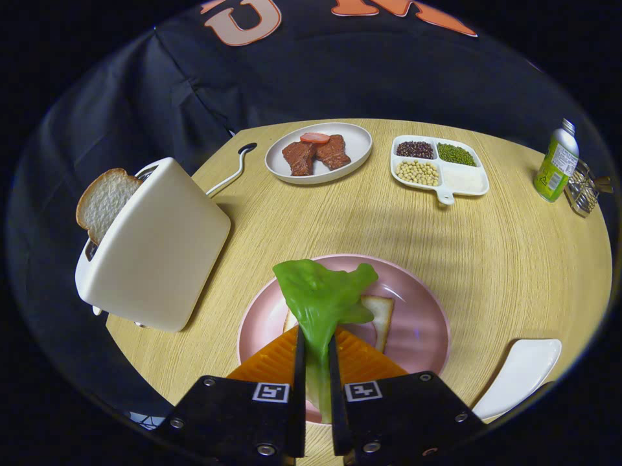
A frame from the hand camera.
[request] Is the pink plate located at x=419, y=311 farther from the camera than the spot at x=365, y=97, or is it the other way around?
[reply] The spot at x=365, y=97
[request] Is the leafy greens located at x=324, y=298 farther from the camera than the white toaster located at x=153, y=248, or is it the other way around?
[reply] The white toaster
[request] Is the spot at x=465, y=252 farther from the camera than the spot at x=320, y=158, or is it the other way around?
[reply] The spot at x=320, y=158
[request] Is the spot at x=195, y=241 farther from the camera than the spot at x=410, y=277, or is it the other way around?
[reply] The spot at x=195, y=241
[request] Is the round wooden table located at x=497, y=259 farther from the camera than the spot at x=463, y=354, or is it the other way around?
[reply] The round wooden table located at x=497, y=259
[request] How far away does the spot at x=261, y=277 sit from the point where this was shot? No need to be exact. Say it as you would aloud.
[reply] Two hundred sixty-two millimetres
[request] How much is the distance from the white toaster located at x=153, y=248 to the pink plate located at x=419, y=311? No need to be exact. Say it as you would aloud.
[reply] Two hundred eighty-one millimetres
